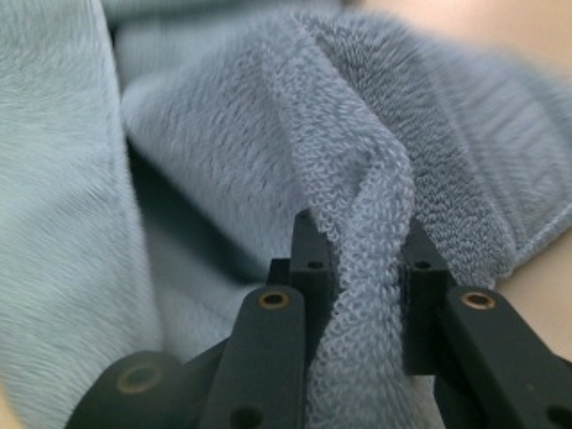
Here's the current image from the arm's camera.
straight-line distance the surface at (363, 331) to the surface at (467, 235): 7.9 cm.
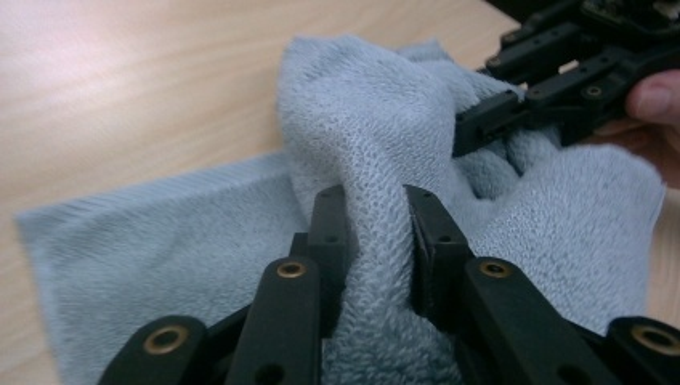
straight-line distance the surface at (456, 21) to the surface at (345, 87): 30.6 cm.
